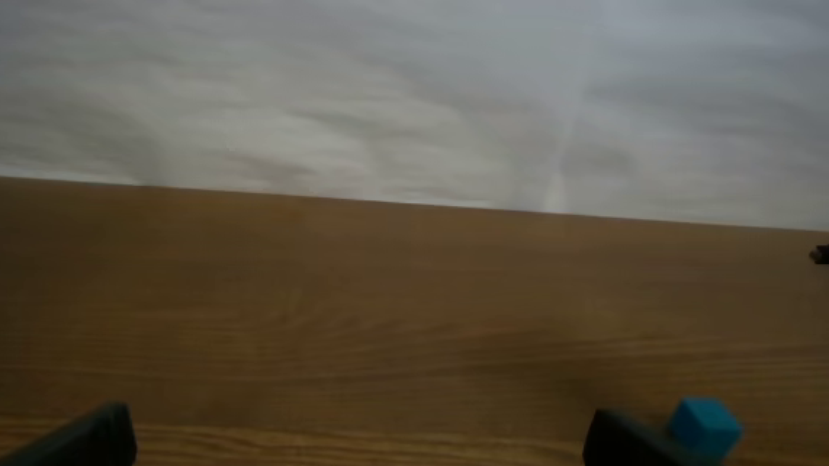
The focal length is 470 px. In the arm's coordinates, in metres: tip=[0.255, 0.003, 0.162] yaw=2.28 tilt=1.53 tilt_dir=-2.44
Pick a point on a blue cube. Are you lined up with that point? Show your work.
Blue cube: pixel (704, 427)
Going straight down, the gripper lands: below the picture
Gap right in the picture ≈ 0.226 m
Gap up in the picture ≈ 0.156 m
Picture right, in the arm's axes = (cos(yaw), sin(yaw)) = (cos(2.28), sin(2.28)) = (-0.651, 0.759)
Picture up, in the arm's axes = (-sin(yaw), cos(yaw)) = (-0.759, -0.651)
Move = gap right × picture right + gap up × picture up = 0.226 × (-0.651, 0.759) + 0.156 × (-0.759, -0.651) = (-0.266, 0.070) m
Goal = tip + move = (0.255, 0.003) + (-0.266, 0.070) = (-0.011, 0.073) m
Distance to move = √((-0.266)² + 0.070²) = 0.275 m
Lined up (within 0.02 m)? 0.275 ≥ 0.02, so no
